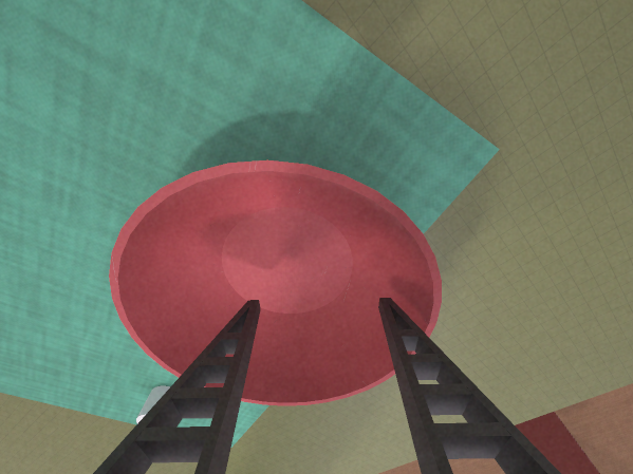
Compute the norm of the vector from the spot at pixel x=345, y=154 to the bowl at x=280, y=262. Use cm. It's about 6.2 centimeters.
The spot at pixel x=175, y=74 or the bowl at x=280, y=262, which one's closer? Looks like the spot at pixel x=175, y=74.
depth from camera for the spot at pixel x=99, y=368
Use cm. About 18.6 centimeters.
Looking at this photo, what's the depth of the spot at pixel x=467, y=273 in cm? Somewhere near 14.6 centimeters.
